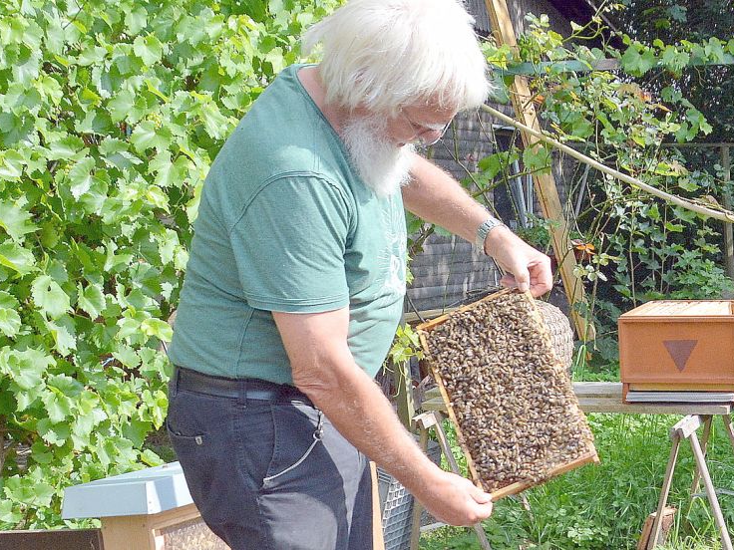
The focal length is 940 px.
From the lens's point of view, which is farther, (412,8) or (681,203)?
(681,203)

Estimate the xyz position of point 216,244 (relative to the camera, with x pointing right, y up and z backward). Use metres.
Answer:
(-0.30, 0.06, -1.91)

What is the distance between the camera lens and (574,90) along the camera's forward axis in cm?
575

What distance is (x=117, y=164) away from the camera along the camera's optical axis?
120 inches

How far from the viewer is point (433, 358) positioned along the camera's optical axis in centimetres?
265

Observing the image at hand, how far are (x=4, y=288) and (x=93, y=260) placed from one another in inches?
10.9

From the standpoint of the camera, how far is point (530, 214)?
7545 millimetres

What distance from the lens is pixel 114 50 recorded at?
305cm

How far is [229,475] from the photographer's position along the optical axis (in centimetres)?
193

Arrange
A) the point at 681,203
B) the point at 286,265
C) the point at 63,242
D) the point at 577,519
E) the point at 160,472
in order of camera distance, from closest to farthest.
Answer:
1. the point at 286,265
2. the point at 160,472
3. the point at 63,242
4. the point at 577,519
5. the point at 681,203

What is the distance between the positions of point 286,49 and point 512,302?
4.74 feet

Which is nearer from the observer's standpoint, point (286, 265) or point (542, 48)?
point (286, 265)

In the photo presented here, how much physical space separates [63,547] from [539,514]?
2.61m

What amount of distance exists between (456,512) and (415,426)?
279cm

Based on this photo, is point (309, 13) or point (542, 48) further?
point (542, 48)

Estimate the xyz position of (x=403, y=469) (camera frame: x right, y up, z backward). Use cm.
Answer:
(7, -39, -186)

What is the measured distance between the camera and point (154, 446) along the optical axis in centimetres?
534

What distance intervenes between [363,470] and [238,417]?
1.35 ft

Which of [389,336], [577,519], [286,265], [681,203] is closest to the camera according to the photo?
[286,265]

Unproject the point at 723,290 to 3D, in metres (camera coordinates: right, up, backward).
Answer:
(3.35, -0.15, -8.67)

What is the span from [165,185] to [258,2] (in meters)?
0.90

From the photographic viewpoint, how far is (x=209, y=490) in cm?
199

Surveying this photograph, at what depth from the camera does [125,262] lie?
3076 millimetres
